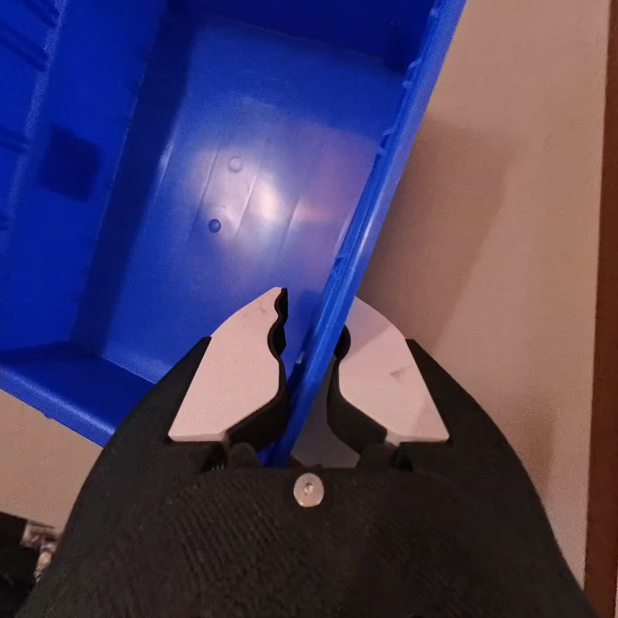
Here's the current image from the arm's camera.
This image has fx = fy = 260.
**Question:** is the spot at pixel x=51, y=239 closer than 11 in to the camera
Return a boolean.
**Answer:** true

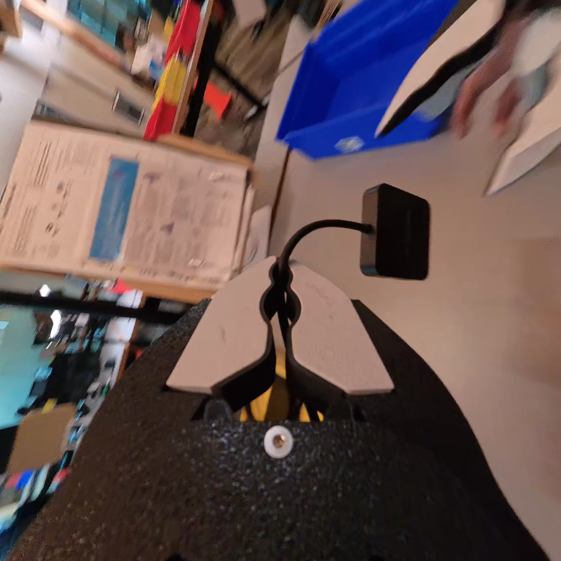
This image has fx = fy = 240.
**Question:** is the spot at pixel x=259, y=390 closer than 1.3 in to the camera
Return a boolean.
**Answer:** false

